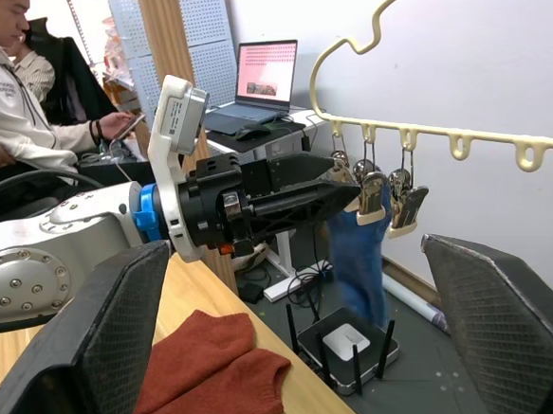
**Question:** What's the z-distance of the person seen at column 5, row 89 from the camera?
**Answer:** approximately 98 cm

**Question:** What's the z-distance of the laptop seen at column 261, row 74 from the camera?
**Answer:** approximately 139 cm

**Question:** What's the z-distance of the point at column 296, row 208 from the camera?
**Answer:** approximately 23 cm

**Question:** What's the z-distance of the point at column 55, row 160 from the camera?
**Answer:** approximately 107 cm

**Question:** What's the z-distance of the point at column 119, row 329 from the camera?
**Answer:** approximately 7 cm

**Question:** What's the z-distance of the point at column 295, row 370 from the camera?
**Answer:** approximately 38 cm

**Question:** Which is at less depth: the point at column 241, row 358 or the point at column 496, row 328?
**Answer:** the point at column 496, row 328

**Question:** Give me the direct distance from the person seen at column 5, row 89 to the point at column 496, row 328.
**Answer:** approximately 125 cm

